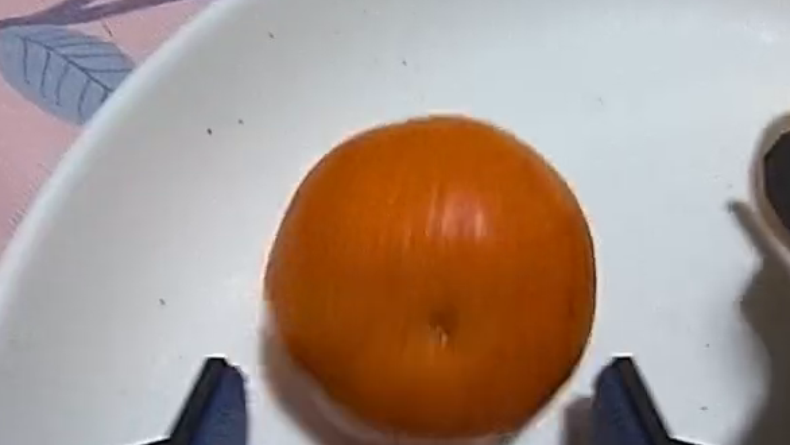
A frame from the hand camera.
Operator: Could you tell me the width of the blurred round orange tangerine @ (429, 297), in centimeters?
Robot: 4.3
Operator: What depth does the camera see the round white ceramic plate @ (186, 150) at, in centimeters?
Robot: 13.3
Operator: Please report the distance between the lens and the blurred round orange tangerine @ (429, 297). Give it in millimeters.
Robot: 95
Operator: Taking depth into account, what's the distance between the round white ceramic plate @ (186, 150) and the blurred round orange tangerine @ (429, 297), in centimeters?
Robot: 5.8
